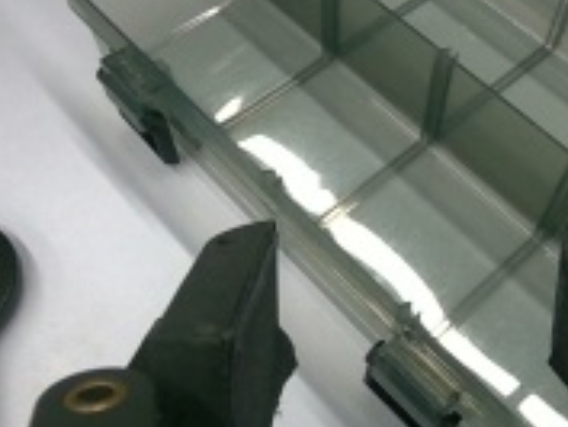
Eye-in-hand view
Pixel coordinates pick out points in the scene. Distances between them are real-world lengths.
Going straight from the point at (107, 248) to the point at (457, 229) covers 11 cm.
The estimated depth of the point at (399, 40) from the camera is 21 cm.
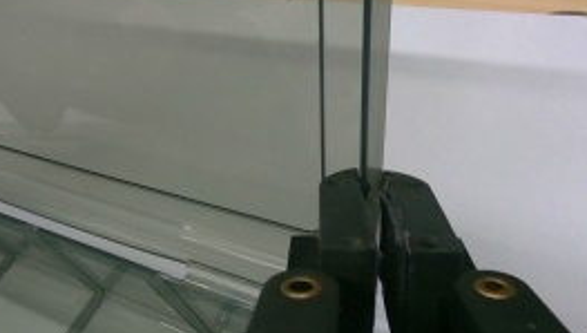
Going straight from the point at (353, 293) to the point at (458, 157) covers 12 cm.
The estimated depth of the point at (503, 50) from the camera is 21 cm.
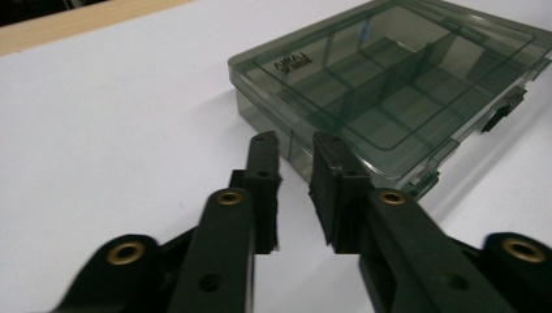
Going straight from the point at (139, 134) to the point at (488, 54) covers 29 cm.
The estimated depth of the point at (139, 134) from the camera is 21 cm.
